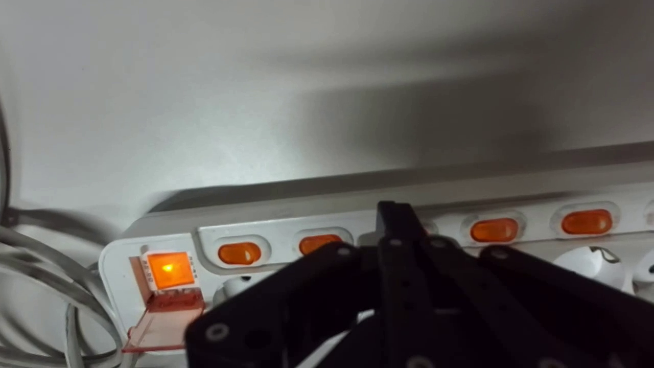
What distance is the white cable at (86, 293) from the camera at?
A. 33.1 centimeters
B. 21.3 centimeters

B

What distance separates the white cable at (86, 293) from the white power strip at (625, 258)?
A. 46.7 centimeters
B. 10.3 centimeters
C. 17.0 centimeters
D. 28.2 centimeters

D

